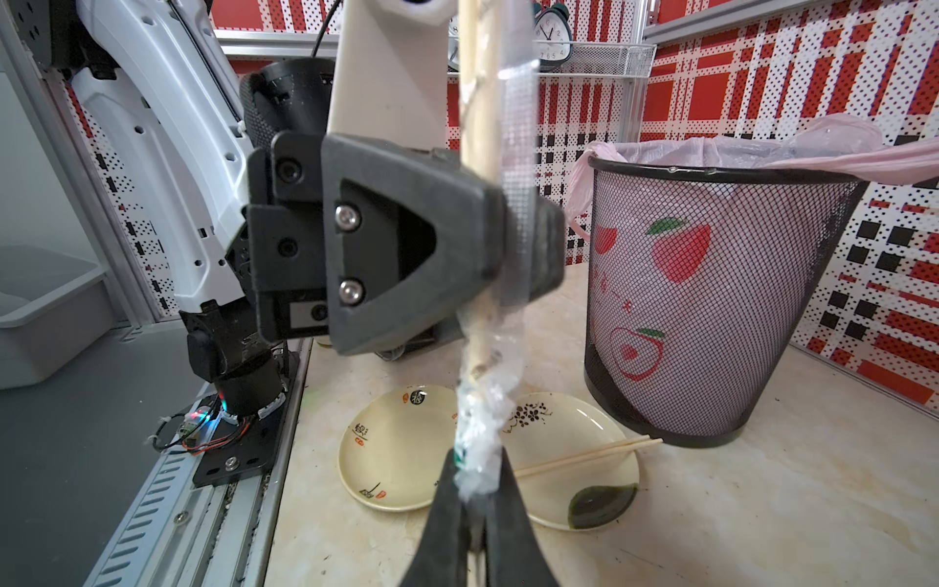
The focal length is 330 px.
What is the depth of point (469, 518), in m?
0.075
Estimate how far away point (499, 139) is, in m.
0.064
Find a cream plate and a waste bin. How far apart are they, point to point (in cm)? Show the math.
Cream plate: pixel (396, 443), depth ≈ 36.5 cm
Waste bin: pixel (712, 245), depth ≈ 26.8 cm
Offset across the image ≈ 34.1 cm
Depth offset = 36.5 − 26.8 = 9.7 cm
Distance = √(offset across the image² + depth offset²) = √(34.1² + 9.7²) = 35.5 cm
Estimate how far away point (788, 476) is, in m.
0.327
